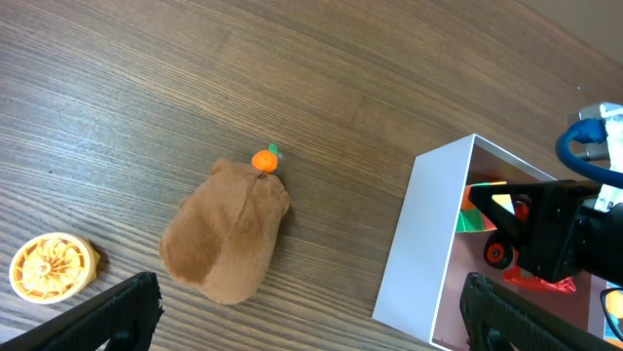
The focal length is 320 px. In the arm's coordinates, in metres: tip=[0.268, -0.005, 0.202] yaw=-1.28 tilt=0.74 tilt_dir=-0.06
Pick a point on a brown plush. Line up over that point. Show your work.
Brown plush: at (217, 243)
Going straight down, the gripper lands at: (251, 264)
Error right in the picture ≈ -0.025 m
Error up in the picture ≈ 0.015 m
Picture right, in the arm's axes = (cos(yaw), sin(yaw)) = (cos(-1.28), sin(-1.28)) = (0.287, -0.958)
Picture up, in the arm's axes = (-sin(yaw), cos(yaw)) = (0.958, 0.287)
Move = error right · picture right + error up · picture up = -0.025 · (0.287, -0.958) + 0.015 · (0.958, 0.287) = (0.007, 0.028) m
New position = tip + move = (0.268, -0.005) + (0.007, 0.028) = (0.275, 0.023) m
Length of the move = √(0.007² + 0.028²) = 0.029 m
Already lined up (within 0.02 m)? 0.029 ≥ 0.02, so no
